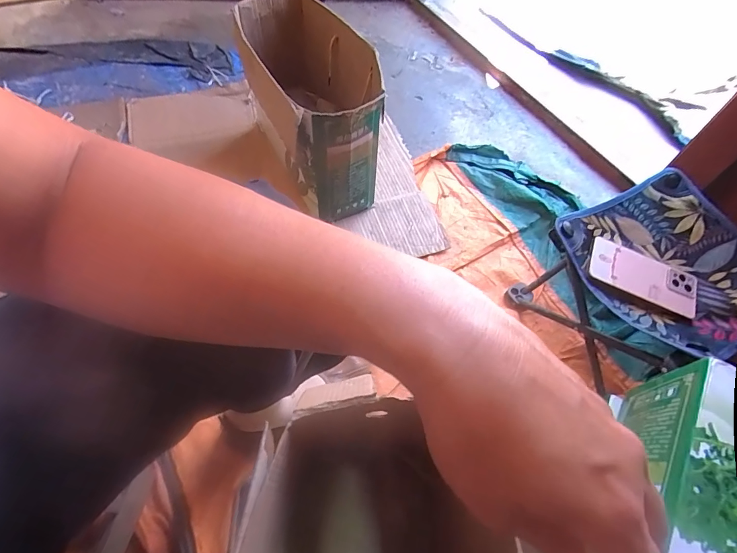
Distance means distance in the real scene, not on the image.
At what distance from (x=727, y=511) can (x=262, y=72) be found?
76.1 cm

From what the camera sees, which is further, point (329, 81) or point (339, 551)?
point (329, 81)

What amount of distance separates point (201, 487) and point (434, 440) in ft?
1.784

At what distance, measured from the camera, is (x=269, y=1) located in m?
0.729

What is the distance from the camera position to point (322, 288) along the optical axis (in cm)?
14.7

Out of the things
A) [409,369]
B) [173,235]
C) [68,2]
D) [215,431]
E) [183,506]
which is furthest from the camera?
[68,2]

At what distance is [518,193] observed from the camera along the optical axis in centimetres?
87.8

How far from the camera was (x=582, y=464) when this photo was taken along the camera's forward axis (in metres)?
0.131

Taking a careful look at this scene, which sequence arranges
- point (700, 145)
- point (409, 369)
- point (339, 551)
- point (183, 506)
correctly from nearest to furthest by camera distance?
point (409, 369) < point (339, 551) < point (183, 506) < point (700, 145)

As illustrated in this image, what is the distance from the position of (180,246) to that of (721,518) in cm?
46.4

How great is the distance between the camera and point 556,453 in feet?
0.428

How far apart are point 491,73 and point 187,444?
115.1 centimetres

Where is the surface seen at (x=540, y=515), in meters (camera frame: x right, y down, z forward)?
(0.060, 0.083, 0.138)

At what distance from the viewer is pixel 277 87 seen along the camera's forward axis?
59.9 centimetres

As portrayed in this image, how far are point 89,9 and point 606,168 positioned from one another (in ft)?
4.740

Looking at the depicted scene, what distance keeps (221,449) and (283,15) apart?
753 mm

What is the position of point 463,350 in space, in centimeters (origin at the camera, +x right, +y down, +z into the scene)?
(3.2, 2.5, 13.5)

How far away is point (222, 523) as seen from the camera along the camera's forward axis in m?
0.536

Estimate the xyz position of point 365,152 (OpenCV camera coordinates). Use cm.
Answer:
(-0.5, -21.7, 69.5)

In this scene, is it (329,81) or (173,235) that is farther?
(329,81)

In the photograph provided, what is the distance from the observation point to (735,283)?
0.585 metres

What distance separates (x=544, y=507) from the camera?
0.446 ft

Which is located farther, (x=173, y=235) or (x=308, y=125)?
(x=308, y=125)
